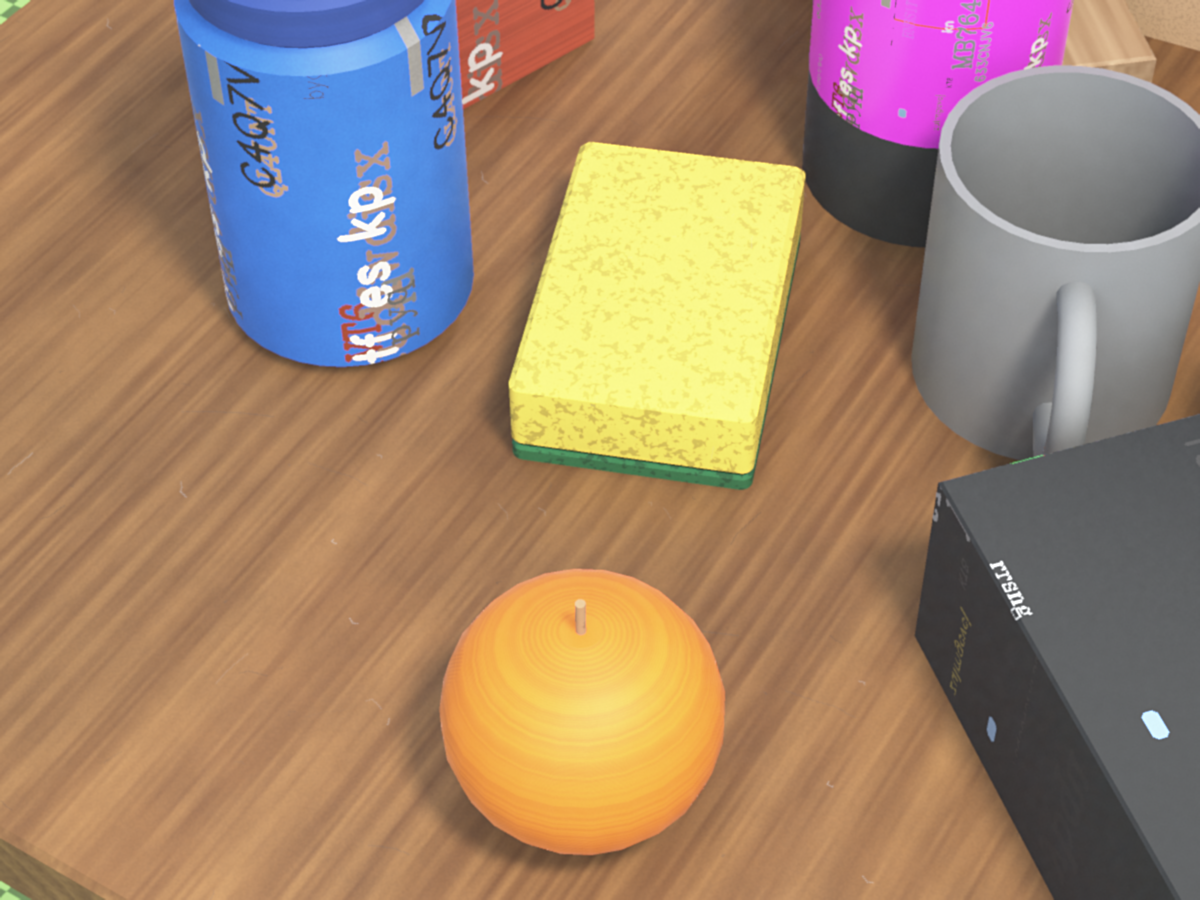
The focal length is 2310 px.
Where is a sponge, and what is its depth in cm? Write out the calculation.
Location: (659, 316)
Edge pixels: (537, 289), (781, 337)
Size in pixels = √((781 - 537)² + (337 - 289)²) = 249 px
Physical size ≈ 7.0 cm
Depth = focal length · physical size / size in pixels = 2310 · 7.0 / 249 = 64.9 cm
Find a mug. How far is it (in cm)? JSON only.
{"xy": [1049, 291], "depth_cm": 60.3}
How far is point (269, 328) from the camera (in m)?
0.667
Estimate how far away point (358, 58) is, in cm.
59.2
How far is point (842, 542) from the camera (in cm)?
63.2
